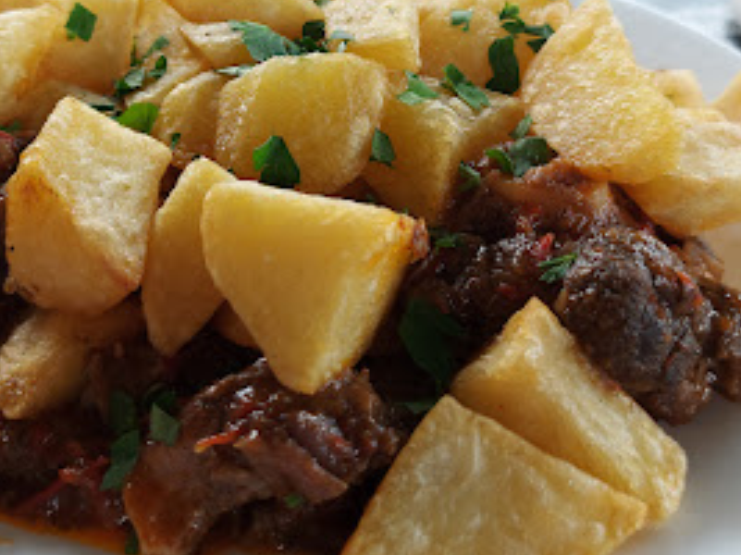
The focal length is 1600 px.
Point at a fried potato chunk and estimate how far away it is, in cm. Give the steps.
Location: (475, 520)
Edge pixels: (342, 550), (642, 503)
Size in the image = sqrt((642 - 342)^2 + (550 - 503)^2) = 304 px
Physical size: about 5.0 cm
Distance from the camera = focal length * physical size / size in the image = 1600 * 5.0 / 304 = 26.3 cm
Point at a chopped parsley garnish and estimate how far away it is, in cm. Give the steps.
Location: (431, 339)
Edge pixels: (417, 301), (448, 387)
Size in the image = sqrt((448 - 417)^2 + (387 - 301)^2) = 91 px
Physical size: about 1.7 cm
Distance from the camera = focal length * physical size / size in the image = 1600 * 1.7 / 91 = 29.9 cm
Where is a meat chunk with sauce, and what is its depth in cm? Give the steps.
Location: (256, 456)
Edge pixels: (126, 506), (384, 406)
Size in the image = sqrt((384 - 126)^2 + (506 - 406)^2) = 277 px
Physical size: about 4.8 cm
Distance from the camera = focal length * physical size / size in the image = 1600 * 4.8 / 277 = 27.7 cm
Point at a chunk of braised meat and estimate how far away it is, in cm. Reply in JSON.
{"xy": [598, 289], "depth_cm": 28.4}
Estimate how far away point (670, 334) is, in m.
0.285
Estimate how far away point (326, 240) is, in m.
0.278
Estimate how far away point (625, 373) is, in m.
0.284
